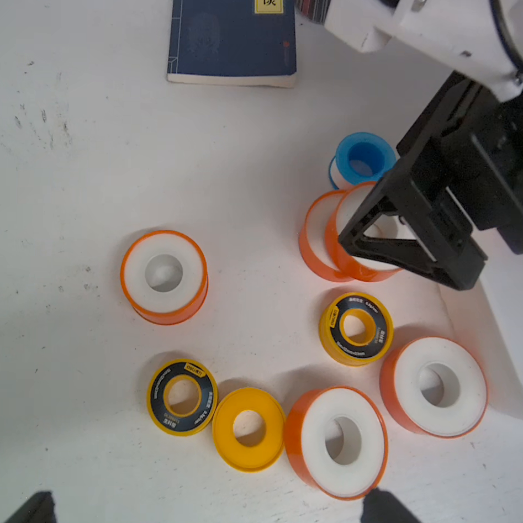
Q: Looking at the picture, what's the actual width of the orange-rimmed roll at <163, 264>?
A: approx. 6.9 centimeters
